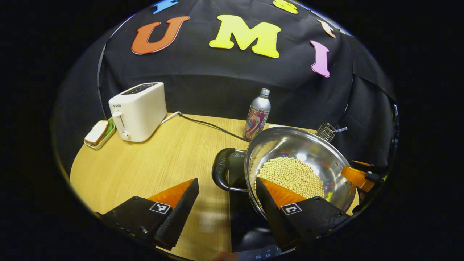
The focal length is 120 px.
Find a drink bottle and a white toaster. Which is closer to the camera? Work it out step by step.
Drink bottle: at (258, 116), depth: about 31.9 cm
White toaster: at (139, 110), depth: about 22.9 cm
Comparison: 22.9 < 31.9
Answer: white toaster
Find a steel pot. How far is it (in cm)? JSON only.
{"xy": [301, 142], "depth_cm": 24.8}
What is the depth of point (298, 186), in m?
0.184
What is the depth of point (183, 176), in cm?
22.3
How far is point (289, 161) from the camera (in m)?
0.239
